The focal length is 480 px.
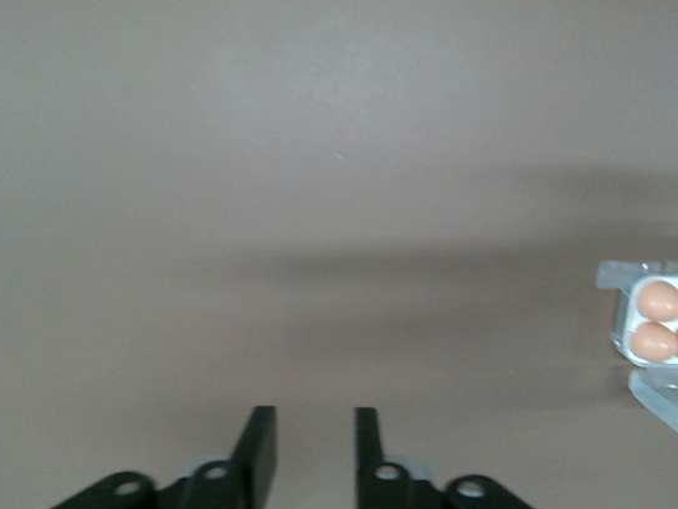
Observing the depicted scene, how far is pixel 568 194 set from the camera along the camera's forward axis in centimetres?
50.5

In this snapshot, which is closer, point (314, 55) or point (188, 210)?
point (314, 55)

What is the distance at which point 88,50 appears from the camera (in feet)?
1.597

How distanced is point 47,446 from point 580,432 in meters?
0.634

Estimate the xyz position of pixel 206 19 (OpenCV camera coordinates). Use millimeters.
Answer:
(-132, -235, 479)

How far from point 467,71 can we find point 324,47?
0.146 metres

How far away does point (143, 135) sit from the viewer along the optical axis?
502mm

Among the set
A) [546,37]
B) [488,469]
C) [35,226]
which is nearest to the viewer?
[546,37]

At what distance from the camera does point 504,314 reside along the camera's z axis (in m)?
0.533

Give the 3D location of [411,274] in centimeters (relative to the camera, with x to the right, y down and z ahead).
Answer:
(7.9, 2.2, 52.6)

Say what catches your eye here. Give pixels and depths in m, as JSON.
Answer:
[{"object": "box", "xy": [625, 319], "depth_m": 0.506}]

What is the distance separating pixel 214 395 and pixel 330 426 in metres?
0.141

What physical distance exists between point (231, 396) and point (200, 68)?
361mm

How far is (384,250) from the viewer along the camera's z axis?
521mm

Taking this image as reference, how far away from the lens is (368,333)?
540 millimetres

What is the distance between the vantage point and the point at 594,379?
54.5 centimetres

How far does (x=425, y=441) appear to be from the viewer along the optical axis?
0.565 m
